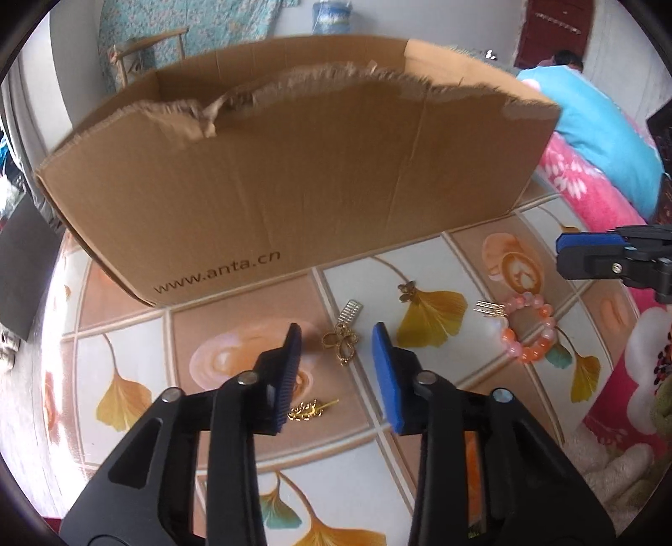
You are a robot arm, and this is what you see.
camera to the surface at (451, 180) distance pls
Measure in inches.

5.2in

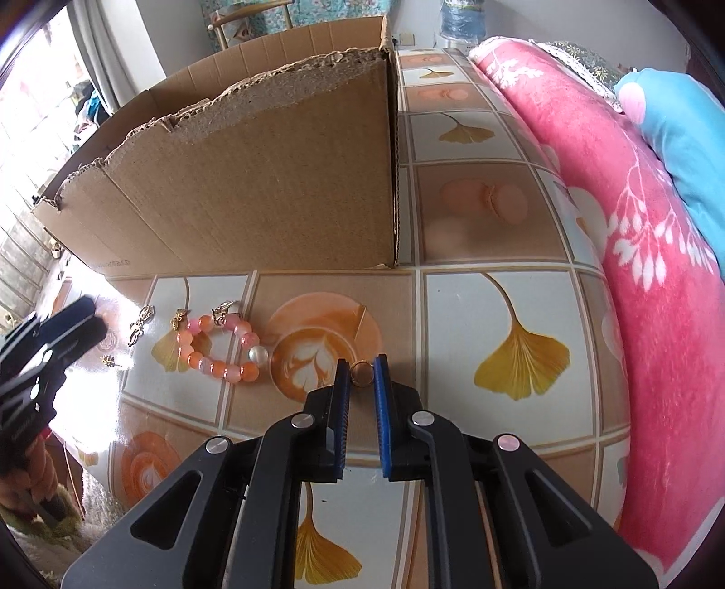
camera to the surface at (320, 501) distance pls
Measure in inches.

4.0in

